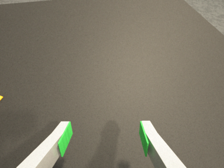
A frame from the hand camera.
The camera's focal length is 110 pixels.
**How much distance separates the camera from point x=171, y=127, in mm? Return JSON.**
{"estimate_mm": 168}

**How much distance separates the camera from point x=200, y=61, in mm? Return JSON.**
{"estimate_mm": 236}

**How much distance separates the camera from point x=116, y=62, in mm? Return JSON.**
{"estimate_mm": 222}

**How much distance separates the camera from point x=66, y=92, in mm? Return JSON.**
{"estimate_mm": 185}

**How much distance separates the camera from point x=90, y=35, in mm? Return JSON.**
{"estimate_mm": 255}

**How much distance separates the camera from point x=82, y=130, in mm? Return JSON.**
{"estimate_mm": 159}

